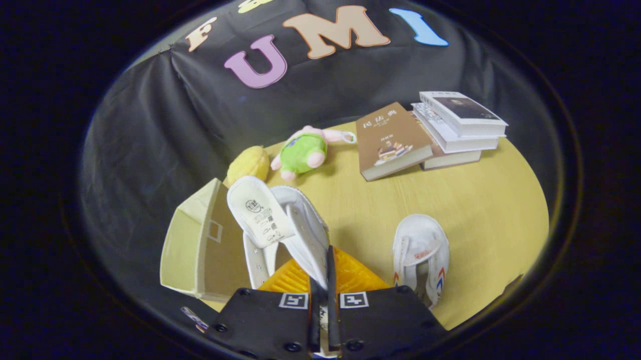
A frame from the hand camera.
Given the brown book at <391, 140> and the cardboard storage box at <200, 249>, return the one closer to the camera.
the cardboard storage box
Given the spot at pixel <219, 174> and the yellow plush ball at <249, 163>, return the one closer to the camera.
the yellow plush ball at <249, 163>
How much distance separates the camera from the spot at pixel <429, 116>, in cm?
32.5 cm
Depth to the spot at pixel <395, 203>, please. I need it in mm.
299 mm
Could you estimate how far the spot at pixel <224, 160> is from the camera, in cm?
89.9 cm
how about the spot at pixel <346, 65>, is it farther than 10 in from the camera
yes
